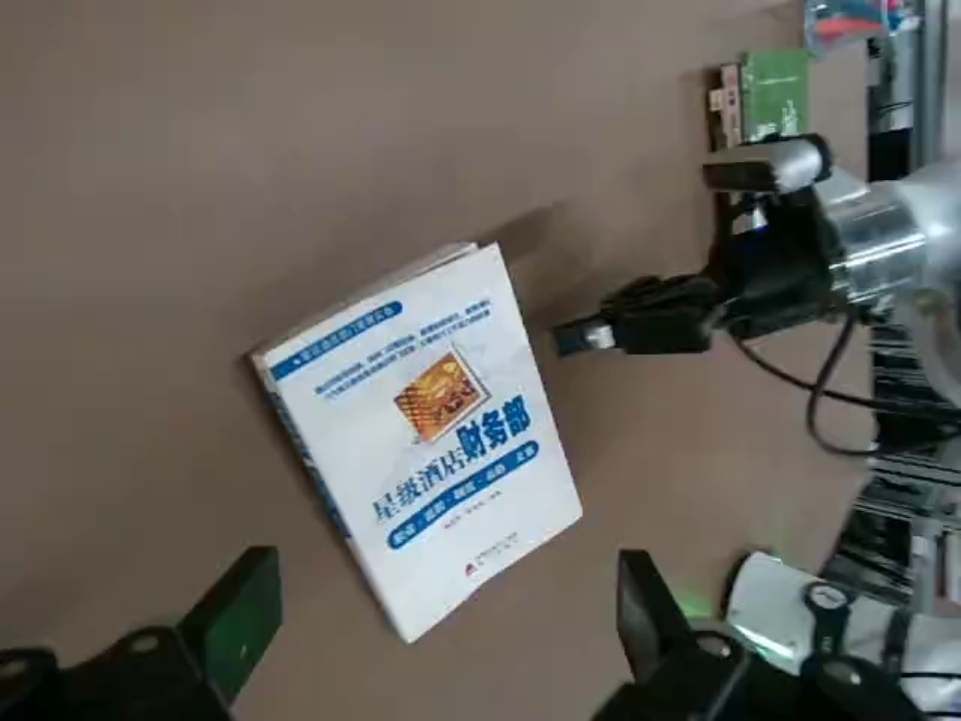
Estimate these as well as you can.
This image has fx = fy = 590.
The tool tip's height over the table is 223 mm.
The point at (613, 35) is 0 mm above the table.
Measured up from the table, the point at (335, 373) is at 23 mm.
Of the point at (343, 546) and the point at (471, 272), the point at (471, 272) is higher.
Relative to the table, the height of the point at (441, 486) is 26 mm.
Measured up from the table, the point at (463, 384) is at 37 mm.
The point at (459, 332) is 39 mm above the table.
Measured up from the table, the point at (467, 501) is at 28 mm.
